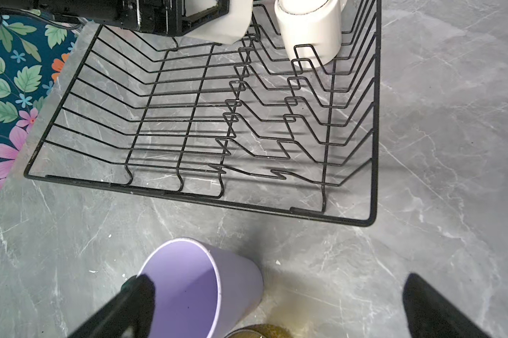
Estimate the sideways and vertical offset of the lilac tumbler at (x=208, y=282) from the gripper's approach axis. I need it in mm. Move 76 mm left and 183 mm down.
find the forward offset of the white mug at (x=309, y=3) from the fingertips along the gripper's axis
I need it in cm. 28.1 cm from the fingertips.
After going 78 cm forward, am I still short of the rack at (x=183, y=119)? No
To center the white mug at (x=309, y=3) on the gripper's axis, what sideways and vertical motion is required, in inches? Shift 1.8 in right and 3.8 in up.
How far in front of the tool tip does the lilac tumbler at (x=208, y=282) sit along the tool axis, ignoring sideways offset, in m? 0.136 m from the fingertips.
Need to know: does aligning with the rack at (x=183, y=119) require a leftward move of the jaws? Yes
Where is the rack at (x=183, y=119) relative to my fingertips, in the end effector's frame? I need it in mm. You'd move 160 mm left, 73 mm down and 356 mm forward.
